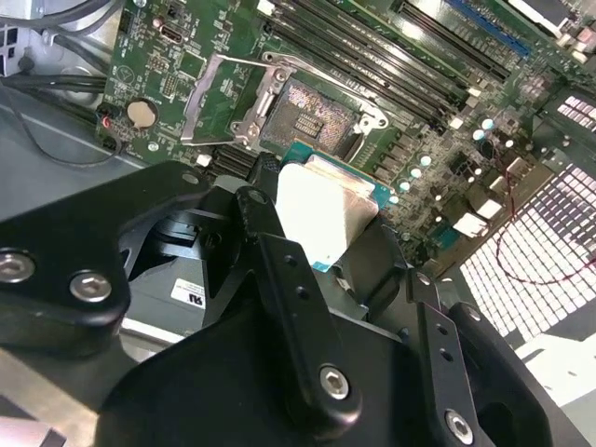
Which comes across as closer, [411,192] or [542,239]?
[542,239]

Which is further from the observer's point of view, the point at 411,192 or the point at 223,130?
the point at 411,192

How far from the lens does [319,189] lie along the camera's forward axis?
13.9 cm

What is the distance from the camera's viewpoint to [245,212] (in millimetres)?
101

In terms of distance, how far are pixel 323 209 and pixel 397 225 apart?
0.202 m

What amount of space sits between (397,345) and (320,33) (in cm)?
21.4

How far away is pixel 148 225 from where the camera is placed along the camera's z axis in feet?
0.285

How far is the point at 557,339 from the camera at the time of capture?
0.200 m

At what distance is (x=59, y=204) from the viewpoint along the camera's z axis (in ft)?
0.237

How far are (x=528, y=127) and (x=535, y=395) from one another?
24.7 cm

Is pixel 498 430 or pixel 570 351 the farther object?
pixel 570 351

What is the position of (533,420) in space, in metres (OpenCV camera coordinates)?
(0.055, 0.046, 0.084)

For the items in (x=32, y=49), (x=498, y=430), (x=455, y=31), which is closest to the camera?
(x=498, y=430)

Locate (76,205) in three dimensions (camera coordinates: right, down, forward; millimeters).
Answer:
(-44, -3, 74)

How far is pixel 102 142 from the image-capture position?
0.282 m

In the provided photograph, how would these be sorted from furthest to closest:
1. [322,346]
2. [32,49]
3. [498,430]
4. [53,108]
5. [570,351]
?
[53,108] → [32,49] → [570,351] → [498,430] → [322,346]

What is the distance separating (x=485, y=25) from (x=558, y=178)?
0.380 ft

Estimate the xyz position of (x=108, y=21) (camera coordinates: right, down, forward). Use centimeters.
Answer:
(-13.0, -13.9, 25.3)

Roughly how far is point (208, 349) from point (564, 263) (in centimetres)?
24.3

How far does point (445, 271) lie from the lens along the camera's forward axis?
1.055ft

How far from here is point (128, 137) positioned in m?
0.288

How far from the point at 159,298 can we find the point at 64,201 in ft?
0.507

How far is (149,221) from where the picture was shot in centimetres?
8.6
